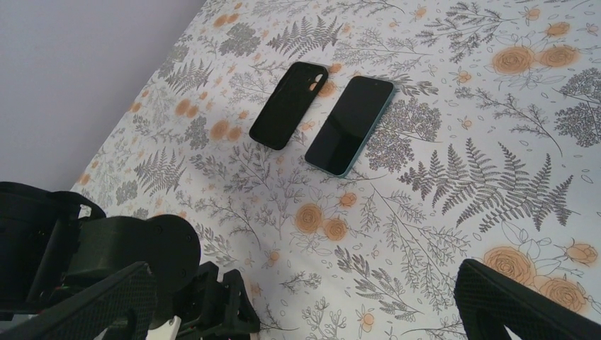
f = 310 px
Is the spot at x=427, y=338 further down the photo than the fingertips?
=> Yes
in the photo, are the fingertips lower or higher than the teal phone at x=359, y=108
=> Lower
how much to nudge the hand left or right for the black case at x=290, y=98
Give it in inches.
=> 1.2 in to the left
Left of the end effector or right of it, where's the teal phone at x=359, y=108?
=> Right
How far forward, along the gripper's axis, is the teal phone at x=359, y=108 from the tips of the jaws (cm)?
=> 34.1 cm
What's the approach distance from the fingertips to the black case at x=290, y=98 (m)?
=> 0.418 m
